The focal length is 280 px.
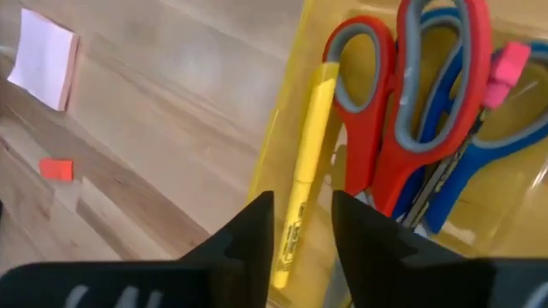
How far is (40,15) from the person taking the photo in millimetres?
281

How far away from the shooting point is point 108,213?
0.870 ft

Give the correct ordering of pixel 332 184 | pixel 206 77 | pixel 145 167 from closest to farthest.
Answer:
pixel 332 184 < pixel 206 77 < pixel 145 167

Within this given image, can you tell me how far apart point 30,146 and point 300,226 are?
1.085 feet

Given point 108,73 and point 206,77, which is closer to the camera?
point 206,77

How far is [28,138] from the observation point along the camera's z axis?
31.9 cm

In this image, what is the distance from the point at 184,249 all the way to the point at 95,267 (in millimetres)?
205

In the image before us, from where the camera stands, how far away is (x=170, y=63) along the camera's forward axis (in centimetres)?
21.0

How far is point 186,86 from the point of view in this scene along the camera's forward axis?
0.20 meters

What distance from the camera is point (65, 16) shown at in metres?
0.26

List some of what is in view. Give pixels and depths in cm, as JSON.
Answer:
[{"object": "yellow marker", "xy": [302, 174], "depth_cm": 15.6}, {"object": "blue-handled scissors", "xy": [478, 157], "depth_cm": 11.9}, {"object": "red-handled scissors", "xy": [377, 128], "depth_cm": 12.7}]

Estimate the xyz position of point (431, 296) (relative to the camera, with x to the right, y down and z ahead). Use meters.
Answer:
(0.027, 0.024, 0.047)

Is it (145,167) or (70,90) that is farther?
(70,90)

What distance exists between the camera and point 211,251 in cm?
6.1

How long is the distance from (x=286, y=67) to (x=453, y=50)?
0.09 m

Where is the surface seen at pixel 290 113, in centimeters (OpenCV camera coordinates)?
(1.0, -2.5, 17.0)

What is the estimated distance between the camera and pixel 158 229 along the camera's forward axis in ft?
0.77

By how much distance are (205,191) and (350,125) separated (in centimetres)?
12.1
